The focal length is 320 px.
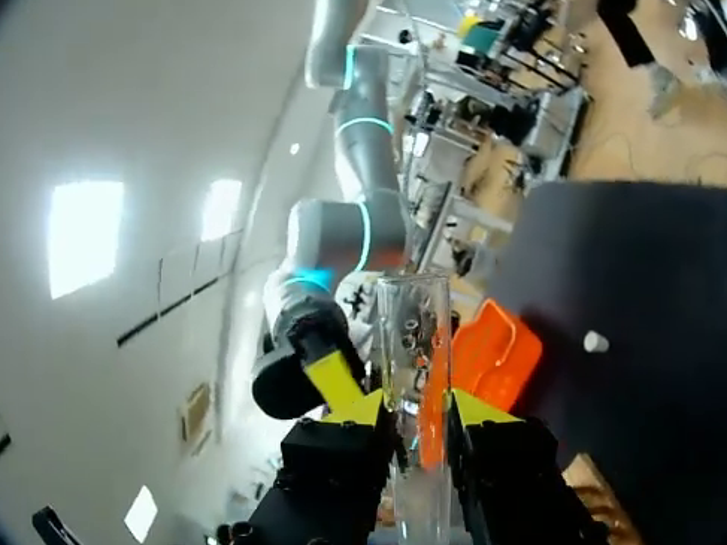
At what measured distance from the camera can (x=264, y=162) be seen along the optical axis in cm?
353.7

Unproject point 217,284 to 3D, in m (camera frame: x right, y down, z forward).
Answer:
(-1.767, 0.138, 3.526)

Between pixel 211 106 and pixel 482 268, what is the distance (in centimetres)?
253.0

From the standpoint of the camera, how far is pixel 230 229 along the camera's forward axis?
11.272 feet

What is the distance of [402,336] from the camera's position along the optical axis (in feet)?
0.34

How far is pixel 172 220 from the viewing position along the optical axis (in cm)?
222.5

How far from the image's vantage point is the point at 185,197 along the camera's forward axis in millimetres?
2315

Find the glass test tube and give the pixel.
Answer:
(414, 326)

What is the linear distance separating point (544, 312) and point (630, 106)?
166.0 cm

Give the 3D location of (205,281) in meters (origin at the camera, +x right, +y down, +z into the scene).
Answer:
(-1.749, 0.094, 3.179)

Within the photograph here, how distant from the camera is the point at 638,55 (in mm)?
786

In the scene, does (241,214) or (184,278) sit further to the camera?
(241,214)

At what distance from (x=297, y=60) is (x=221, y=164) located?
5.317 ft

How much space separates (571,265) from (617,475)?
317 millimetres

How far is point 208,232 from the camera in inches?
111.27

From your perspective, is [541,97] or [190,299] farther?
[190,299]

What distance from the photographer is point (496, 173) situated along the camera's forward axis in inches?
124.31

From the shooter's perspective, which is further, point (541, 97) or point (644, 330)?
point (541, 97)
